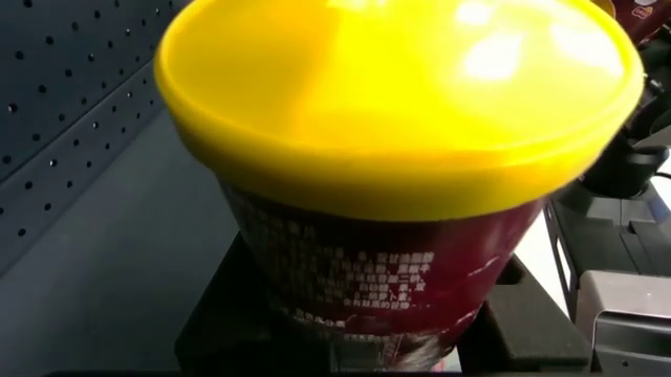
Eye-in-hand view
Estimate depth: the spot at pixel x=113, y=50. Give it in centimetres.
Maybe 32 cm.

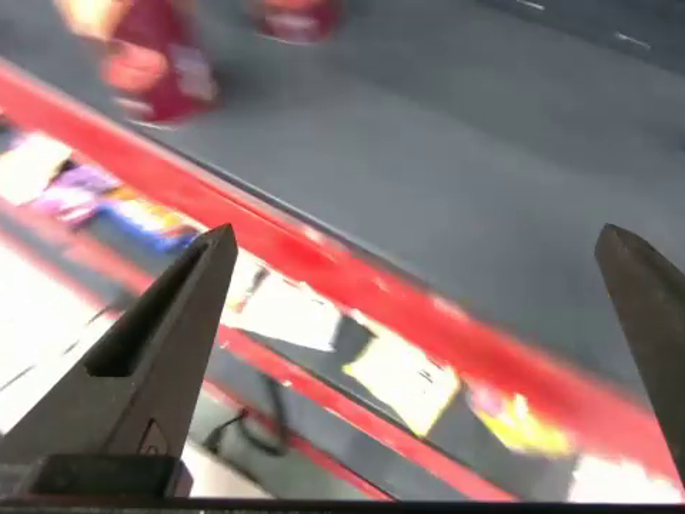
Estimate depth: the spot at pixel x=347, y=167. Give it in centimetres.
Maybe 31 cm.

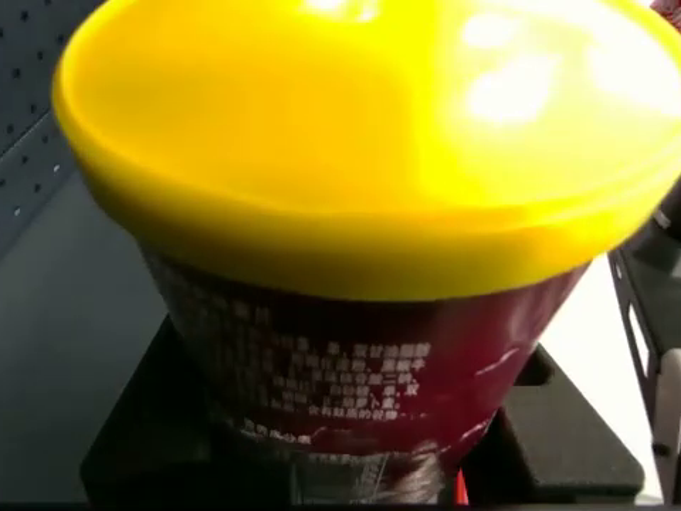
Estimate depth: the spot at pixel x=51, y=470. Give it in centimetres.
Maybe 21 cm.

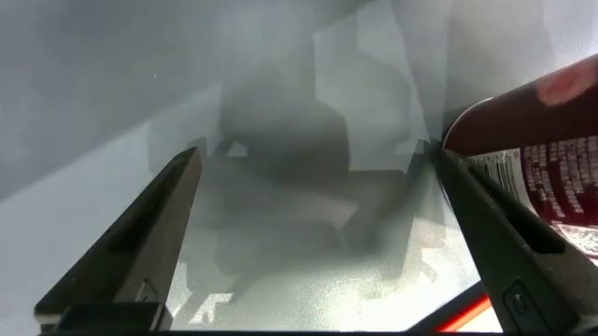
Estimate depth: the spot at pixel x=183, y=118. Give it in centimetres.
Maybe 14 cm.

